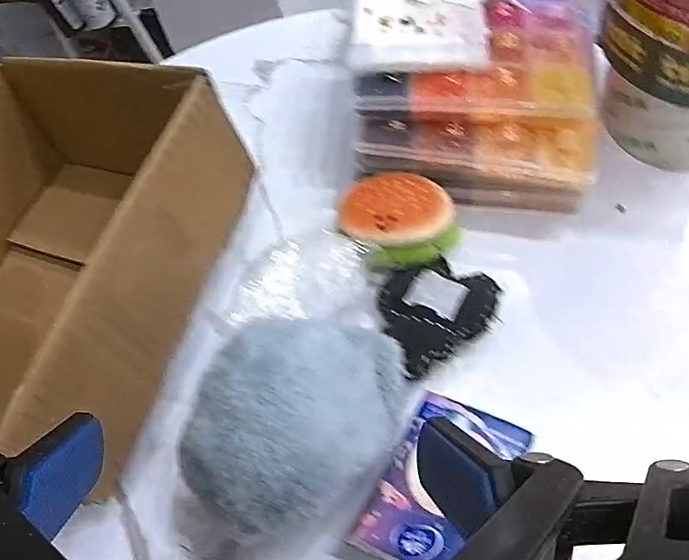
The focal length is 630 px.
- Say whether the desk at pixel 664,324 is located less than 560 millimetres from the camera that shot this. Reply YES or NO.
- YES.
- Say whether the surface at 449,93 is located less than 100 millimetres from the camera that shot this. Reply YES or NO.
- NO.
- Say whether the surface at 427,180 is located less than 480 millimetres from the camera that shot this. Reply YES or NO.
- YES.
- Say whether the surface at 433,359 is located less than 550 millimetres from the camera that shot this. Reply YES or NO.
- YES.
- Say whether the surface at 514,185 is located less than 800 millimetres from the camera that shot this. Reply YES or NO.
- YES.
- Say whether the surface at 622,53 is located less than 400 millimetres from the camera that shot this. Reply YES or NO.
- YES.
